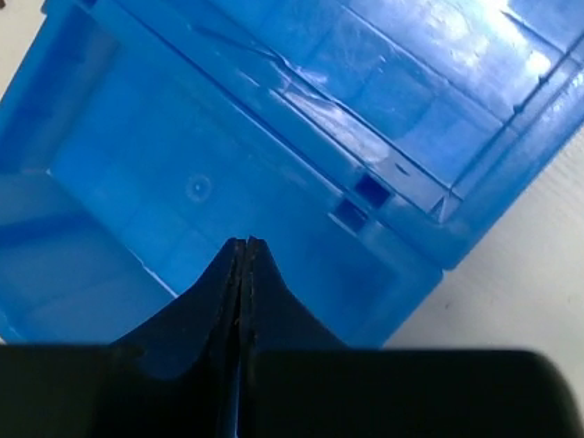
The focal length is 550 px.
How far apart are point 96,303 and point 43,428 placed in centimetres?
27.0

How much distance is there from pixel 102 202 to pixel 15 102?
80 millimetres

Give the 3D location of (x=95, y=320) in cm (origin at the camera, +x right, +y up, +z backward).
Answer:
(-9.9, -5.1, -27.3)

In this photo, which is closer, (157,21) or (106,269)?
(157,21)

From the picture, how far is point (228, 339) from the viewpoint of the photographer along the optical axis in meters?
0.081

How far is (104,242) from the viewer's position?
1.089 feet

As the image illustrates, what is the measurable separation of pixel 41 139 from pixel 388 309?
0.249 meters

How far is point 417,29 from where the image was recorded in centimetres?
27.3

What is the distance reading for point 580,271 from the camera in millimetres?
268

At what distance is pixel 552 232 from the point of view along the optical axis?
10.61 inches

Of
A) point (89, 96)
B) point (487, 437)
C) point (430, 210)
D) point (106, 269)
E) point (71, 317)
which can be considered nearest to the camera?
point (487, 437)

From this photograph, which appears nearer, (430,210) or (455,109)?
(430,210)

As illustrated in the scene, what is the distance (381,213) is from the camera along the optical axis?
7.24 inches

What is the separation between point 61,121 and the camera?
33.2 centimetres

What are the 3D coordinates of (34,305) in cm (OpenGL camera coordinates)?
(-12.3, -4.1, -25.5)

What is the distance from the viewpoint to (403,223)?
0.182m

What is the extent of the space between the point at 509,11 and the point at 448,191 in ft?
0.298
